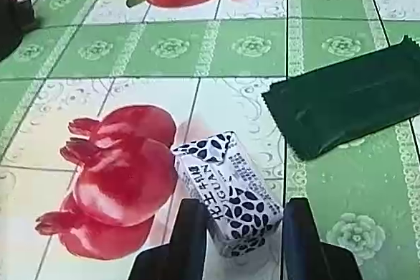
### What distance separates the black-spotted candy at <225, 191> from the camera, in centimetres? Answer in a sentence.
The camera sees the black-spotted candy at <225, 191> at a depth of 12.4 centimetres.

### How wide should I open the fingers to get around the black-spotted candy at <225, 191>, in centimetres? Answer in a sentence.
The true width of the black-spotted candy at <225, 191> is 1.9 centimetres.

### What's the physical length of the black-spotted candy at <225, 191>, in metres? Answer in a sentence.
The actual length of the black-spotted candy at <225, 191> is close to 0.037 metres.

